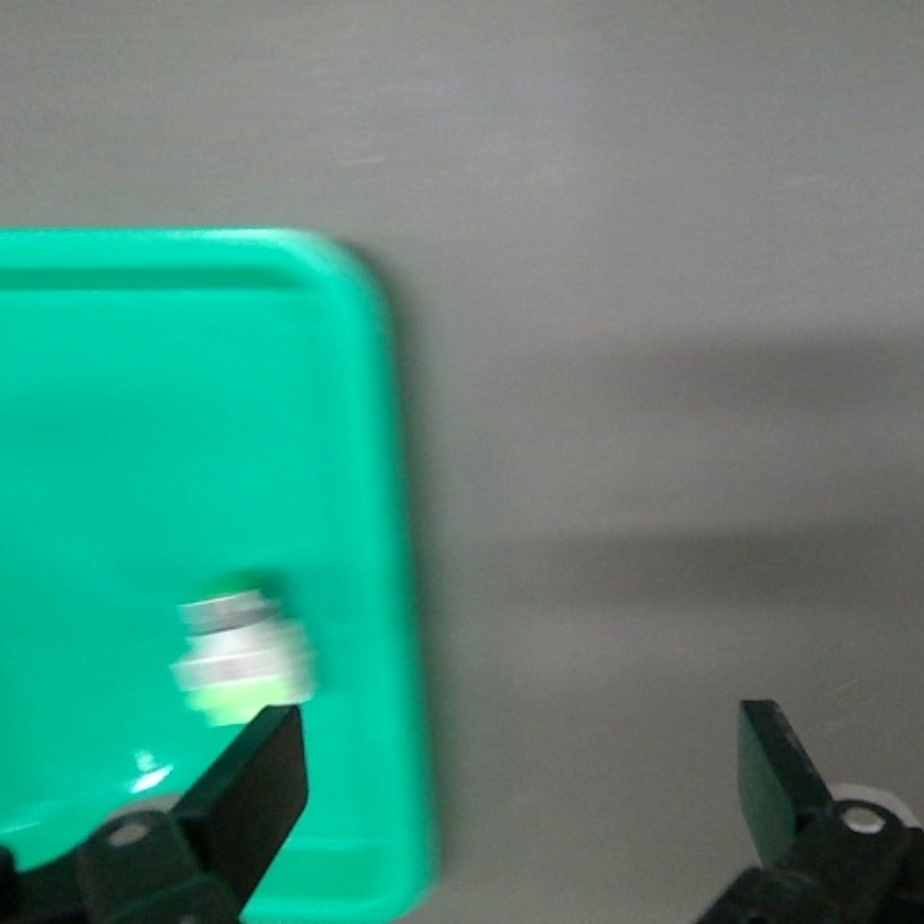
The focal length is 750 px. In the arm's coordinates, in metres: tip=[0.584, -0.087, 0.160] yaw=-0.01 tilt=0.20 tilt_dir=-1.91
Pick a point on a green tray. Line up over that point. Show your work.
Green tray: at (174, 395)
Going straight down, the gripper lands at: (572, 507)
Gap right in the picture ≈ -0.170 m
Gap up in the picture ≈ 0.052 m
Picture right, in the arm's axes = (cos(yaw), sin(yaw)) = (cos(-0.01), sin(-0.01)) = (1.000, -0.010)
Picture up, in the arm's axes = (-sin(yaw), cos(yaw)) = (0.010, 1.000)
Move = gap right × picture right + gap up × picture up = -0.170 × (1.000, -0.010) + 0.052 × (0.010, 1.000) = (-0.169, 0.054) m
Target = tip + move = (0.584, -0.087) + (-0.169, 0.054) = (0.415, -0.033) m
Distance to move = √((-0.169)² + 0.054²) = 0.177 m
Lined up to begin with (within 0.02 m)? 0.177 ≥ 0.02, so no
